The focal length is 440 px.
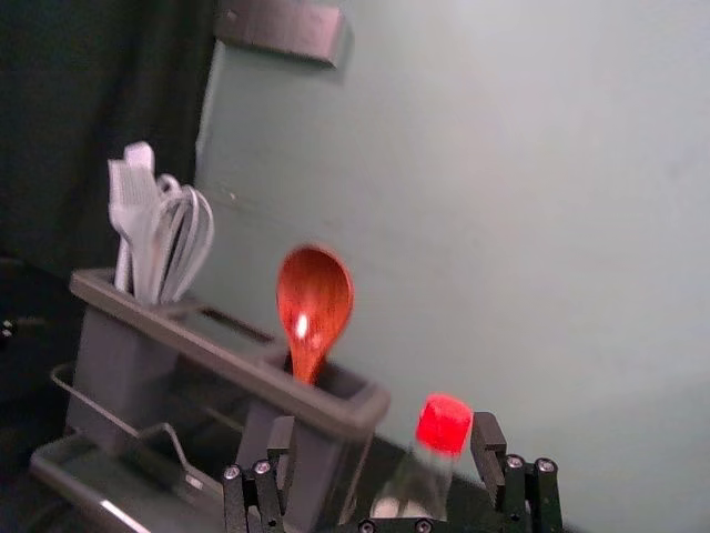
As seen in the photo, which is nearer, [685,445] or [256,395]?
[256,395]

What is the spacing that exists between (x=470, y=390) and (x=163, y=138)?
0.77m

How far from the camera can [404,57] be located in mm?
783

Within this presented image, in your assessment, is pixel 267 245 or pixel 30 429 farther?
pixel 267 245

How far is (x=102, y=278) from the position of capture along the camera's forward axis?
32.2 cm

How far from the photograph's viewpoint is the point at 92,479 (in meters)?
0.33

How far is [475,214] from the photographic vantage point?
0.77 metres

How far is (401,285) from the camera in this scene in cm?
82.7

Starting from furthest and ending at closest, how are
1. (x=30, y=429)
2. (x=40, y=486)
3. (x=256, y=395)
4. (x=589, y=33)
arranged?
1. (x=589, y=33)
2. (x=30, y=429)
3. (x=40, y=486)
4. (x=256, y=395)

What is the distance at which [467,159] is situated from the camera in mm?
766

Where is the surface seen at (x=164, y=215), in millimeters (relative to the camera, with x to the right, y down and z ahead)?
(-133, -36, 306)

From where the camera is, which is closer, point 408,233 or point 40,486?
point 40,486

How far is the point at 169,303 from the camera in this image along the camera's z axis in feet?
1.01

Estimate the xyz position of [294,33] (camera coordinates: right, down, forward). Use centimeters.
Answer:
(-11.2, -43.6, 81.1)

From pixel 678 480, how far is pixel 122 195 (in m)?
0.89

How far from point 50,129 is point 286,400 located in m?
0.76

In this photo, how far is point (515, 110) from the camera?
0.73 meters

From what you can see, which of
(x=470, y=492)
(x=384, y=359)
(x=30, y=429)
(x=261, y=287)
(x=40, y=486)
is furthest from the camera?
(x=261, y=287)

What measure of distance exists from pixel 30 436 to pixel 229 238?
2.005ft

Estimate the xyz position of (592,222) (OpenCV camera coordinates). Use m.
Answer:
(0.391, -0.073, 0.712)

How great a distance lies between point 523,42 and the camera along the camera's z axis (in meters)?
0.72

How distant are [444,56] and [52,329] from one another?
72.3 cm

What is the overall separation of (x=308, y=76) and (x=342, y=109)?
97 mm
